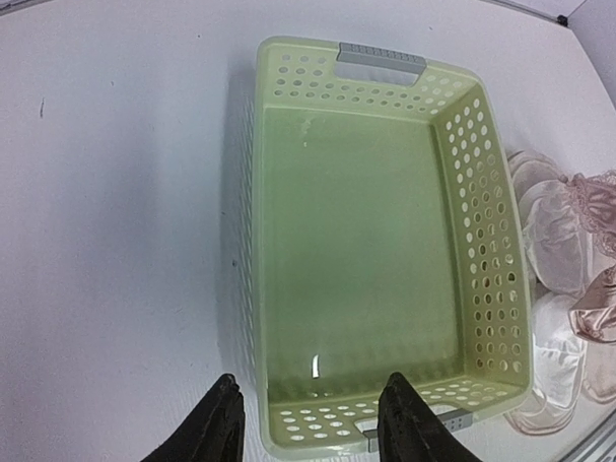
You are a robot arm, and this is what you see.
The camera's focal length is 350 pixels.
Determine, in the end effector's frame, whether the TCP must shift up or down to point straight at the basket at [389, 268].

Move down.

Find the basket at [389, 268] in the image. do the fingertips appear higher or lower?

The fingertips are lower in the image.

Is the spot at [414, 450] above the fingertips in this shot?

No.

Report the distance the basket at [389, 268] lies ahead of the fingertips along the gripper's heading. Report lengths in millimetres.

Around 190 millimeters to go.

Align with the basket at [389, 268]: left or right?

I'd say right.

